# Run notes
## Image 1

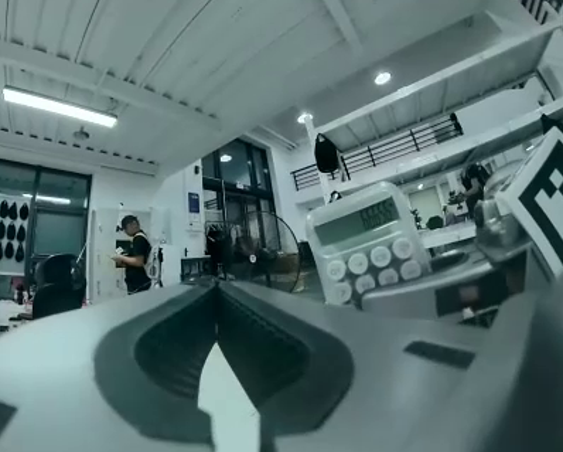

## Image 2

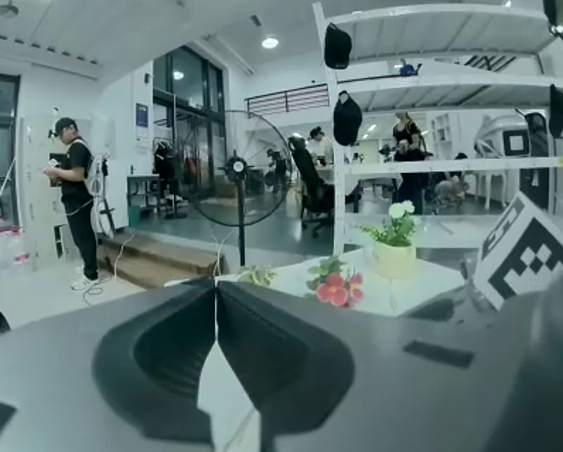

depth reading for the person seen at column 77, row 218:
1.3 m
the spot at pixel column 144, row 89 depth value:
2.9 m
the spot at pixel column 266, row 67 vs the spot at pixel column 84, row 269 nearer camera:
The spot at pixel column 84, row 269
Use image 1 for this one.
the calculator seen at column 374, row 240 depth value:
0.2 m
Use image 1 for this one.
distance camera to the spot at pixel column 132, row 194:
3.2 m
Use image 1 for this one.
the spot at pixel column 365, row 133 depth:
1.7 m
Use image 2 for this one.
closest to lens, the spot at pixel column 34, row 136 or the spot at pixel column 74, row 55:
The spot at pixel column 34, row 136
